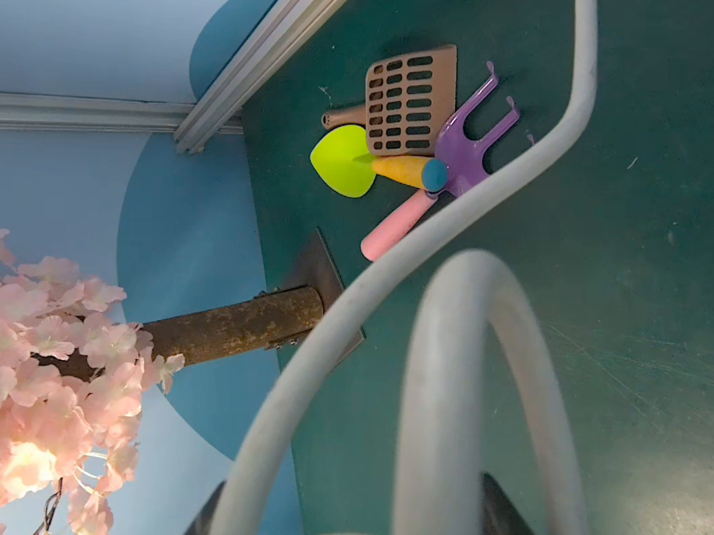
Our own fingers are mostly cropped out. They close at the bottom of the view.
- left or right from the fingertips to the brown slotted scoop seen at (409, 105): right
- Cam view up-or-down from the tool axis for the brown slotted scoop seen at (409, 105): up
- the brown slotted scoop seen at (409, 105) distance along gripper axis: 347 mm
